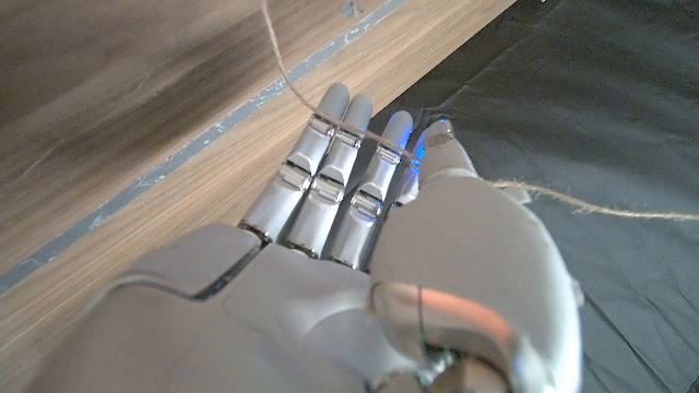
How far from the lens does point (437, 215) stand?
0.062 meters

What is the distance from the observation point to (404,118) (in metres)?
0.135

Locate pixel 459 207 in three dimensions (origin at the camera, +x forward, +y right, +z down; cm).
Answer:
(6.1, 2.7, 0.1)

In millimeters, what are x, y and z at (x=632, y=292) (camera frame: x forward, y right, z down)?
(517, 594, 171)

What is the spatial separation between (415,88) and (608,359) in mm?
655

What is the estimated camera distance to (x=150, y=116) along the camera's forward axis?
156 millimetres

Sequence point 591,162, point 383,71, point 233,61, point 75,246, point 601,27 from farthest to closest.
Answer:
1. point 601,27
2. point 591,162
3. point 383,71
4. point 75,246
5. point 233,61

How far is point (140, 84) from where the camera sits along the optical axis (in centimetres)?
13.7

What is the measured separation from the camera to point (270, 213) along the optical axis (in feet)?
0.307

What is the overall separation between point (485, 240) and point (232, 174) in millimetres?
291

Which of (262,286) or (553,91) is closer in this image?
(262,286)

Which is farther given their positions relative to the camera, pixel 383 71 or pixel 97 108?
pixel 383 71

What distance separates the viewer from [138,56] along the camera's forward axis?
0.125m

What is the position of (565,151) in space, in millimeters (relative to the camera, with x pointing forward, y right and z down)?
(543, 473, -111)

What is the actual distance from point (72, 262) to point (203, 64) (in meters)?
0.203

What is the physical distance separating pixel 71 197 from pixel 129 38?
11.3 cm

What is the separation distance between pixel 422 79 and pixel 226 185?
0.467 m

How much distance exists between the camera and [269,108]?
238 millimetres

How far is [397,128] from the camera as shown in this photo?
13.2cm

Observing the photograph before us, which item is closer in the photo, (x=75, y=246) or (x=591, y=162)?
(x=75, y=246)

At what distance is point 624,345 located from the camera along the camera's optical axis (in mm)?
502

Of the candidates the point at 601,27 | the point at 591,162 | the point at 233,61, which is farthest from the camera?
the point at 601,27

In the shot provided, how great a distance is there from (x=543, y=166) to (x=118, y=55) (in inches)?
26.47
